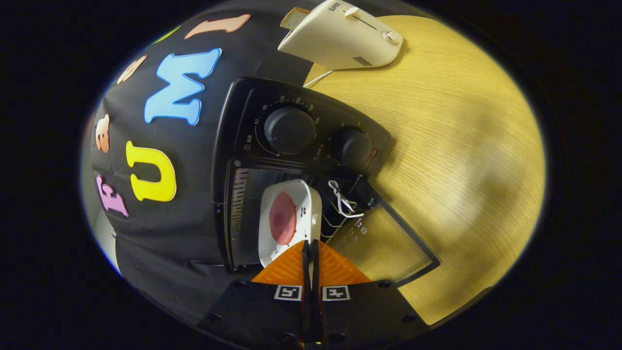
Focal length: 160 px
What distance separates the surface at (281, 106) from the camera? Around 10.1 cm
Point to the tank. No tank in view, so I can't say.
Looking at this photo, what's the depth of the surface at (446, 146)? Around 12.5 cm
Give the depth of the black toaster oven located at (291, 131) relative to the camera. Around 10.5 cm
